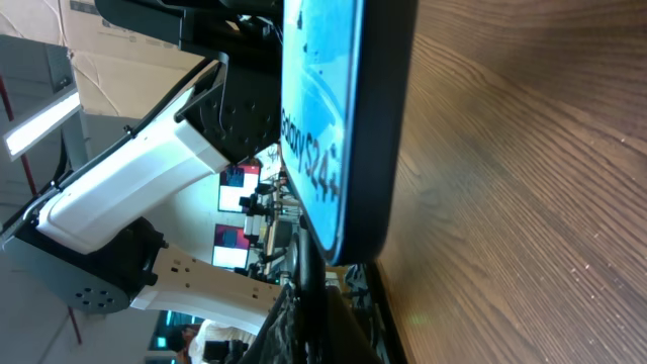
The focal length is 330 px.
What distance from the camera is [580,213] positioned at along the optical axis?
0.776 feet

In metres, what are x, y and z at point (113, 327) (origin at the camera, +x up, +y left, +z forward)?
(-1.838, 2.591, 4.070)

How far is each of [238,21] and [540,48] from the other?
10.22 inches

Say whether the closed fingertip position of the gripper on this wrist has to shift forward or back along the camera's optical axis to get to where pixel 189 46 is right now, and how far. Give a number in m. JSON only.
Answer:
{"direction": "forward", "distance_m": 0.109}

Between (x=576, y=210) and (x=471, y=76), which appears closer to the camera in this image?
(x=576, y=210)

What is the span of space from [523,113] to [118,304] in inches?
17.22

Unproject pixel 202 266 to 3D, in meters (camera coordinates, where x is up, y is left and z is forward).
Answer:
(-0.103, 0.141, 0.391)

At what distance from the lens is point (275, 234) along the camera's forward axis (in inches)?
108.12

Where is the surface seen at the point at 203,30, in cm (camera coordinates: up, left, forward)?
(9.4, 7.4, 20.6)

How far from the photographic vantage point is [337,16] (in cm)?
4.7

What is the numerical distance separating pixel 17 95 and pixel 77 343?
2.744 metres

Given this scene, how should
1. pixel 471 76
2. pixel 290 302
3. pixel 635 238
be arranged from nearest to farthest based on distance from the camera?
pixel 290 302 < pixel 635 238 < pixel 471 76

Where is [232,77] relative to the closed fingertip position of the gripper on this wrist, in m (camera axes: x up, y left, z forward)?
(0.101, 0.056, 0.114)

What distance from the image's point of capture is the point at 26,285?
3588 millimetres

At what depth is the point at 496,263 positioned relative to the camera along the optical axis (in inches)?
12.14

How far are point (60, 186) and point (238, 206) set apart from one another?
116.07 inches

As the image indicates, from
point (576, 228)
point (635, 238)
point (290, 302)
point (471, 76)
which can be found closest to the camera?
point (290, 302)

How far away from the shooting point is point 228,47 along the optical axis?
21.0 centimetres

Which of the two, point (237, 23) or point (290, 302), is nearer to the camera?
point (290, 302)

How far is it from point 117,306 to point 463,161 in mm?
405

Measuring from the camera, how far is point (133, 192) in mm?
271

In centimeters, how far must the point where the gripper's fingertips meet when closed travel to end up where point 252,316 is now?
34.3

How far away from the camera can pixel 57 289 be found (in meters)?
0.316

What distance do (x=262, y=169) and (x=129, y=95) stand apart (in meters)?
2.410

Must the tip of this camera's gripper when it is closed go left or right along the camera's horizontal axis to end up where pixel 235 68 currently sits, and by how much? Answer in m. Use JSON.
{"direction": "left", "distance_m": 0.054}

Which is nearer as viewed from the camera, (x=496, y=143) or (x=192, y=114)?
(x=192, y=114)

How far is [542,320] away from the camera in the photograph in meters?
0.256
